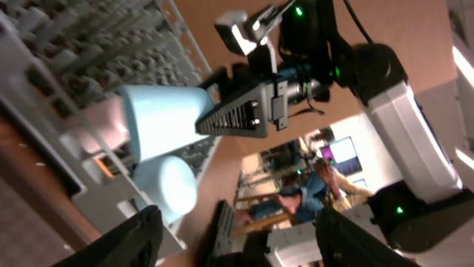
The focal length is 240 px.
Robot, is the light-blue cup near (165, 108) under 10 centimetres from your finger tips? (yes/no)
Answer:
No
